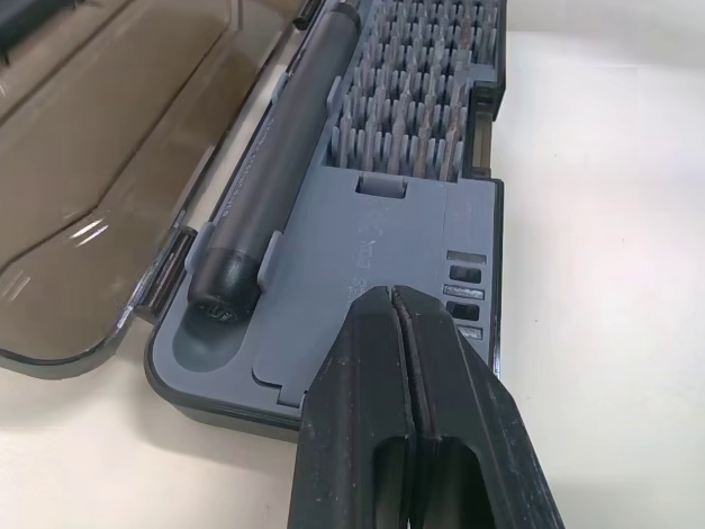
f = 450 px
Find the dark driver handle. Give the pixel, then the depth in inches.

column 272, row 182, 4.4 inches

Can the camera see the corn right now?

no

